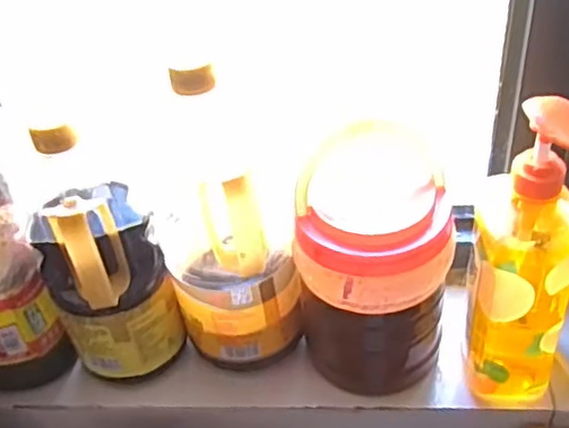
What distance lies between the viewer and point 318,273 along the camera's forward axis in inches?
20.01

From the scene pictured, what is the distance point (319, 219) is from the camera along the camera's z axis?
0.49 metres

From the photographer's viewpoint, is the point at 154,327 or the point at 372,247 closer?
the point at 372,247

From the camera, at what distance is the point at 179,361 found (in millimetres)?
630

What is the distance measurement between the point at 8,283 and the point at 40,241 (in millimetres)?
46

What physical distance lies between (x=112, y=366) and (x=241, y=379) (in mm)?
114

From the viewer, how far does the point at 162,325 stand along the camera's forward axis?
1.938ft

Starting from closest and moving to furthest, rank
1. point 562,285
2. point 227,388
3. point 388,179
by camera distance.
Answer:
point 562,285
point 388,179
point 227,388

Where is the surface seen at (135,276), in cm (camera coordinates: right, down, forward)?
(-11.9, 5.1, 55.4)

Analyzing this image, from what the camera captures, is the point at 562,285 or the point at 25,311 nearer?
the point at 562,285

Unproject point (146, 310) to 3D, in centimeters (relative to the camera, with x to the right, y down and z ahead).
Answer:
(-11.4, 8.0, 57.0)

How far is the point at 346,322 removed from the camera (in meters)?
0.55

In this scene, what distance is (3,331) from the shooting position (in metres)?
0.58

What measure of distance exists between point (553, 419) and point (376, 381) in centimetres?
15.5

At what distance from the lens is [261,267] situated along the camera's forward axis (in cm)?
53.4

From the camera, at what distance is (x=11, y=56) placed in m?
0.67

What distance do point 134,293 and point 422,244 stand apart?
235mm

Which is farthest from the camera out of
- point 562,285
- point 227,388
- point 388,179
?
point 227,388

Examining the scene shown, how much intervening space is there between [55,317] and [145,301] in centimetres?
9.2

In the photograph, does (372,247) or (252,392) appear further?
(252,392)

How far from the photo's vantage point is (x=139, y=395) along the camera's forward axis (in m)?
0.61

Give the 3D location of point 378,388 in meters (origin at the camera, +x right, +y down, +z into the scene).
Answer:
(0.081, 0.152, 0.584)

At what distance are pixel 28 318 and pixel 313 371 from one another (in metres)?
0.25
